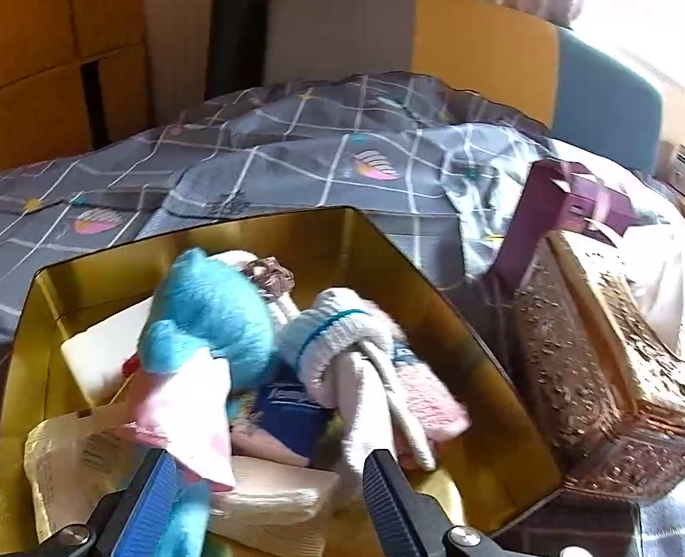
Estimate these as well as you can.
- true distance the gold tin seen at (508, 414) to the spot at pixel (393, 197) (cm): 33.9
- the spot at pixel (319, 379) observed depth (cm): 19.2
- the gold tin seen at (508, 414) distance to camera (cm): 20.9
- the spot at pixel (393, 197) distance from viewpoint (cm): 49.9
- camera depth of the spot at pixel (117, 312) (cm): 29.0
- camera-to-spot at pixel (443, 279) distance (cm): 36.1
